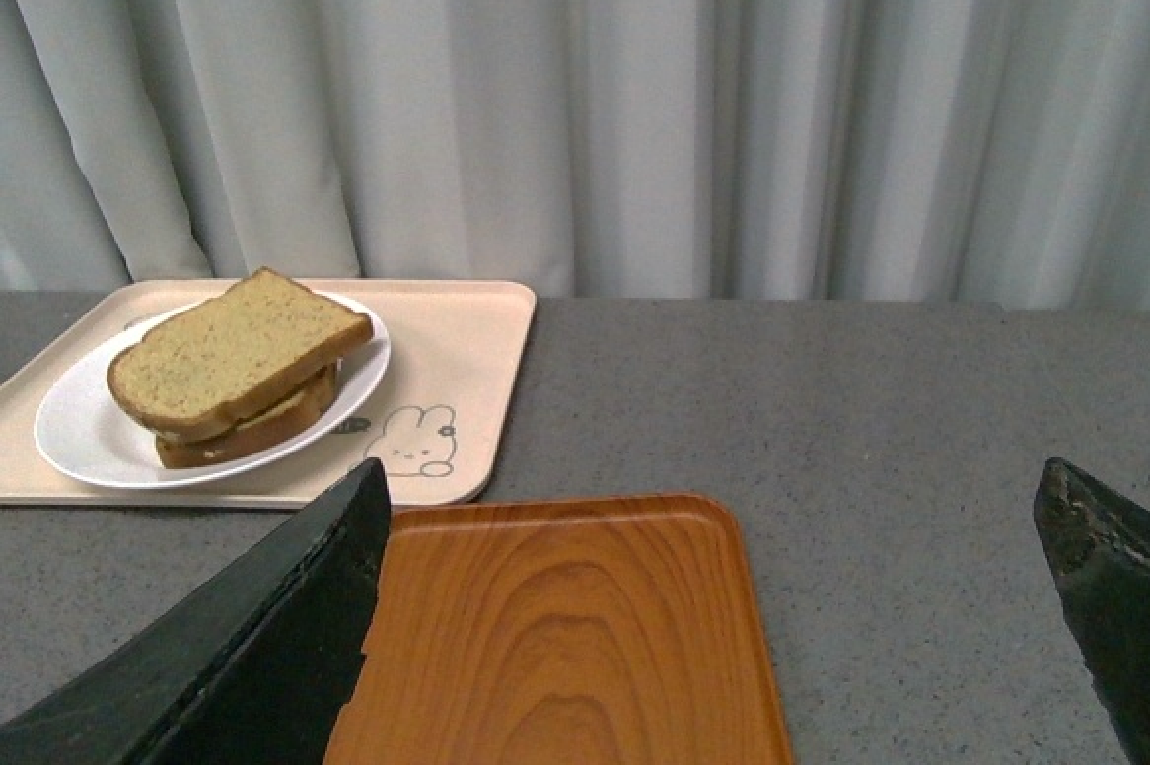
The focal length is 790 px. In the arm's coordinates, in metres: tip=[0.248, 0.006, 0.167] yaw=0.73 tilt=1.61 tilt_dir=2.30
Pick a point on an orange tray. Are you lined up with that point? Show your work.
Orange tray: at (545, 631)
Spot straight below the gripper: below the image
Gap right in the image ≈ -0.062 m
Gap up in the image ≈ 0.199 m
Image right, in the arm's axes = (cos(yaw), sin(yaw)) = (cos(0.73), sin(0.73)) = (0.745, 0.667)
Image up, in the arm's axes = (-sin(yaw), cos(yaw)) = (-0.667, 0.745)
Move = gap right × image right + gap up × image up = -0.062 × (0.745, 0.667) + 0.199 × (-0.667, 0.745) = (-0.179, 0.107) m
Goal = tip + move = (0.248, 0.006) + (-0.179, 0.107) = (0.069, 0.113) m
Distance to move = √((-0.179)² + 0.107²) = 0.209 m
Lined up (within 0.02 m)? 0.209 ≥ 0.02, so no
